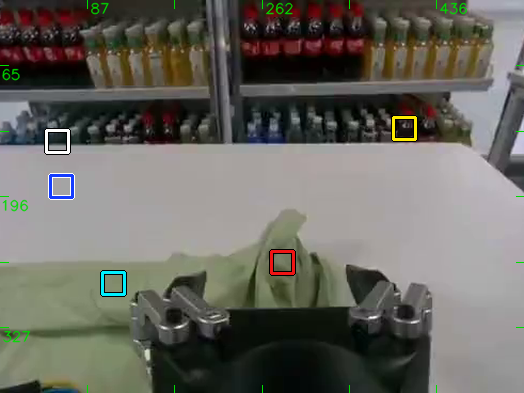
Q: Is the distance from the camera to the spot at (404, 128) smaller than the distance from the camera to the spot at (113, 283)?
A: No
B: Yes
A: A
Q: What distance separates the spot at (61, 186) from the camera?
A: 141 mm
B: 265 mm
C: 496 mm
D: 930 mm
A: C
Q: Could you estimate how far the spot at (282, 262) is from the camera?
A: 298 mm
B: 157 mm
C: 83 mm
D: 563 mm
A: A
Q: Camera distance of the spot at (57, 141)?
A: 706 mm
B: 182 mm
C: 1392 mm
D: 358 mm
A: C
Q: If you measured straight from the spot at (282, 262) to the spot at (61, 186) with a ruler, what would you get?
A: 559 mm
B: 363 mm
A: B
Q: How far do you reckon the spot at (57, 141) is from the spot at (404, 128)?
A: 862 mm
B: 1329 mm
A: B
